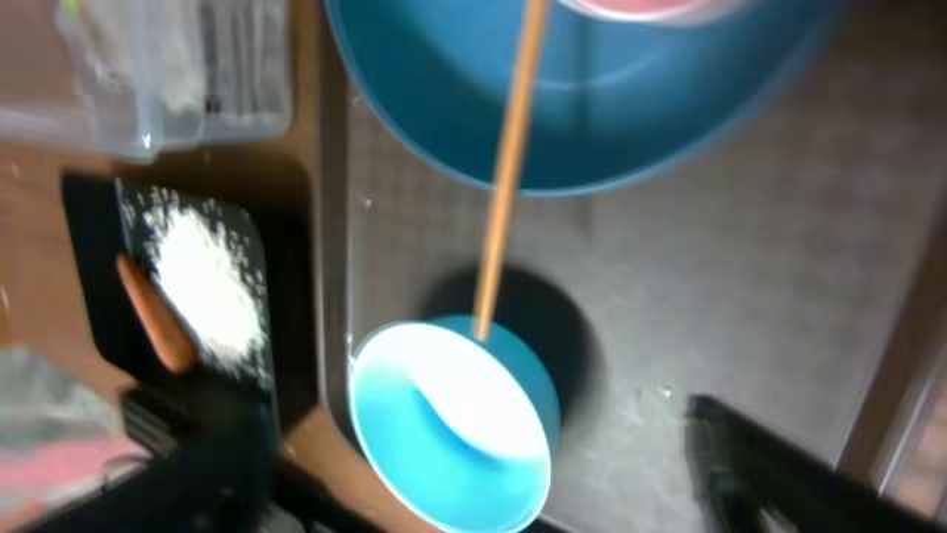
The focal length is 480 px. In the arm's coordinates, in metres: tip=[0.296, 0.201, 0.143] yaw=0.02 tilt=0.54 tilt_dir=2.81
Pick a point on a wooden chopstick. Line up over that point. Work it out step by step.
Wooden chopstick: pixel (514, 128)
Going straight down, the gripper lands at: (631, 270)
Offset right in the image ~ -0.052 m
Offset up in the image ~ 0.063 m
Image right, in the arm's axes = (cos(yaw), sin(yaw)) = (cos(0.02), sin(0.02)) = (1.000, 0.020)
Image up, in the arm's axes = (-sin(yaw), cos(yaw)) = (-0.020, 1.000)
Move = offset right * image right + offset up * image up = -0.052 * (1.000, 0.020) + 0.063 * (-0.020, 1.000) = (-0.053, 0.062) m
Goal = tip + move = (0.296, 0.201) + (-0.053, 0.062) = (0.243, 0.263) m
Length of the move = sqrt((-0.053)**2 + 0.062**2) = 0.082 m
Lined up before the move (within 0.02 m)? 0.082 >= 0.02, so no
